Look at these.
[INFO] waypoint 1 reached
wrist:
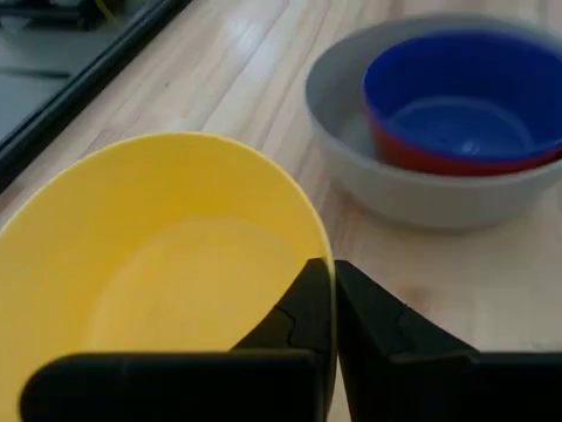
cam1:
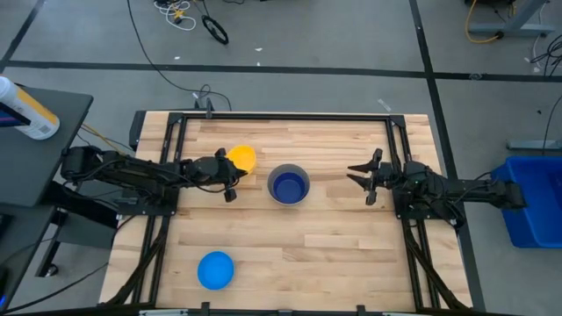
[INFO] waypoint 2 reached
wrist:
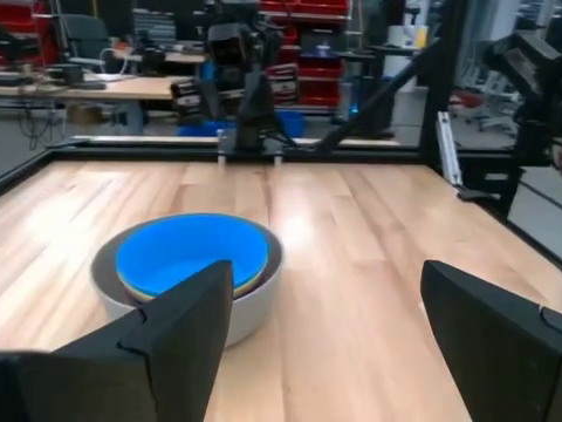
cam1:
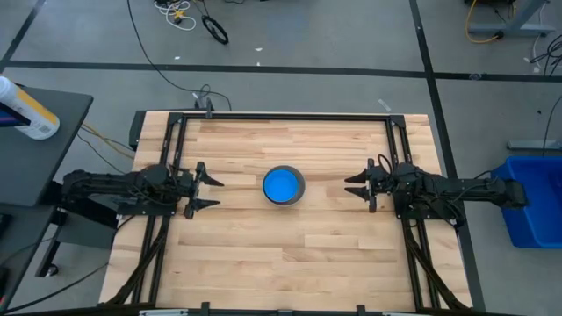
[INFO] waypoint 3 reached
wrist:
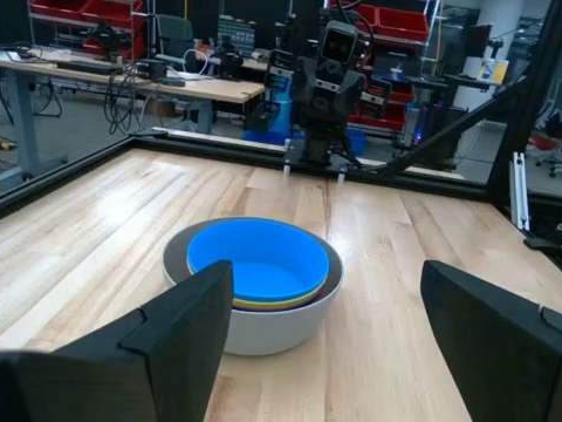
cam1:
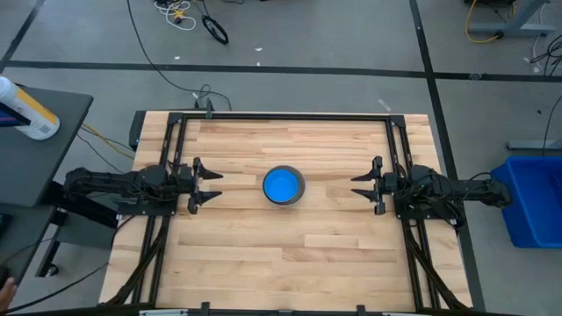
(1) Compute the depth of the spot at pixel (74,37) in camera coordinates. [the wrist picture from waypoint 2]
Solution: about 3.362 m
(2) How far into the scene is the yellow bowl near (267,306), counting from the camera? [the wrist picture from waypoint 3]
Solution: about 0.279 m
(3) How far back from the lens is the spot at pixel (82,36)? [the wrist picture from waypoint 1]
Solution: about 2.384 m
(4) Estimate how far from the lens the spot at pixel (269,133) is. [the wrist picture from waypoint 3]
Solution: about 2.428 m
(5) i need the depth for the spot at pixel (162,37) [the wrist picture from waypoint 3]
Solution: about 3.563 m
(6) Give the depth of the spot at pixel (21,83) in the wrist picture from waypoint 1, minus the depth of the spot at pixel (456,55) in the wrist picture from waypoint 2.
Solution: 1.436 m
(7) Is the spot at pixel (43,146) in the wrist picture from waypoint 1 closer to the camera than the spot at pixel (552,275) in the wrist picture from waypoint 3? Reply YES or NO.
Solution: YES
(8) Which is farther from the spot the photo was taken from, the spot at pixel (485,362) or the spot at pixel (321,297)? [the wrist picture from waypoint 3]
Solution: the spot at pixel (321,297)
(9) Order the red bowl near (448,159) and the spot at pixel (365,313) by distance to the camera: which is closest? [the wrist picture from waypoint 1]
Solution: the spot at pixel (365,313)
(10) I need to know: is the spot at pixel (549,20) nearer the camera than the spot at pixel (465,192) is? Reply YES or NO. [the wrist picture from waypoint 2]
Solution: NO
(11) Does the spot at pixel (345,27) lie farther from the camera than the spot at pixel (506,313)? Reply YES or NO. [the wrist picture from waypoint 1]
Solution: YES
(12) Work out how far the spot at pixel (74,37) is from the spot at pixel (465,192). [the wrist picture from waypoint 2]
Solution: about 3.756 m
